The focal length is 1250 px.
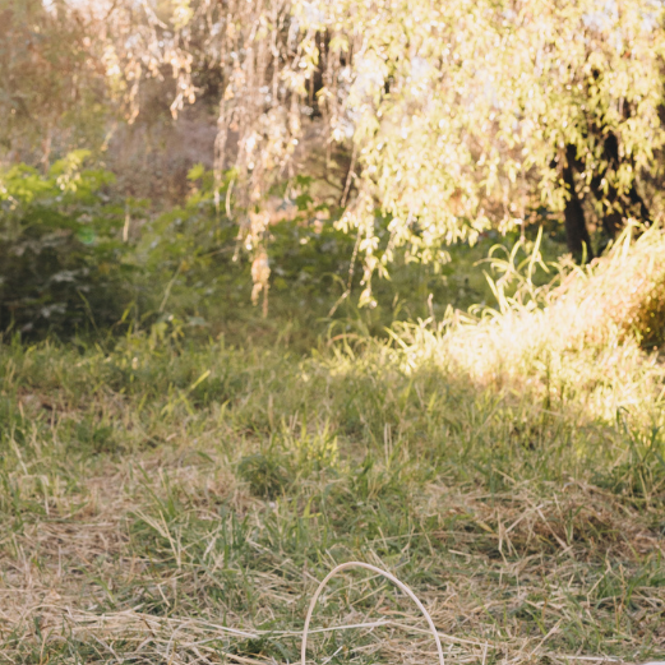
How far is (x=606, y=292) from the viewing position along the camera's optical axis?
7.12 meters

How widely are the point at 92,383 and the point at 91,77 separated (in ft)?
6.06

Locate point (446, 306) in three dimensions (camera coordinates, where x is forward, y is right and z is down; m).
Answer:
(7.84, 0.69, -0.15)

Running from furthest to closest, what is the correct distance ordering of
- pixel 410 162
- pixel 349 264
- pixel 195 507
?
pixel 349 264, pixel 410 162, pixel 195 507

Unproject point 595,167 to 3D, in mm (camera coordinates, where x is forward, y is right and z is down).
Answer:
(7777, 1567, -986)

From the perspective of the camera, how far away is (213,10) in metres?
6.81

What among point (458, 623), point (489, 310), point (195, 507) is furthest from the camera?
point (489, 310)

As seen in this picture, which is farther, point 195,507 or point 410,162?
point 410,162

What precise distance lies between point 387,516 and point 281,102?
284 cm

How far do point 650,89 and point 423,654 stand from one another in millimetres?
4054

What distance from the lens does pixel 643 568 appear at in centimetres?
436

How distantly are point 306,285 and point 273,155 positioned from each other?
273 centimetres

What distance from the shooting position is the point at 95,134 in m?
7.26

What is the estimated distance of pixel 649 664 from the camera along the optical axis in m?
3.52

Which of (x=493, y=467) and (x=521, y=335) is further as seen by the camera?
(x=521, y=335)

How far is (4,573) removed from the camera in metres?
4.05

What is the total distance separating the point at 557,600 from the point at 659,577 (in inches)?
16.0

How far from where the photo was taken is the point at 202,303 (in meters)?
8.22

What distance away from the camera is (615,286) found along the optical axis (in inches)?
280

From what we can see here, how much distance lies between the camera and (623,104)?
8862mm

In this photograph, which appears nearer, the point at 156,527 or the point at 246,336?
the point at 156,527

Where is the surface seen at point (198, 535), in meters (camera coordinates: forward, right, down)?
(4.31, -0.47, 0.71)

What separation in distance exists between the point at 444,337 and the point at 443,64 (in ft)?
5.38
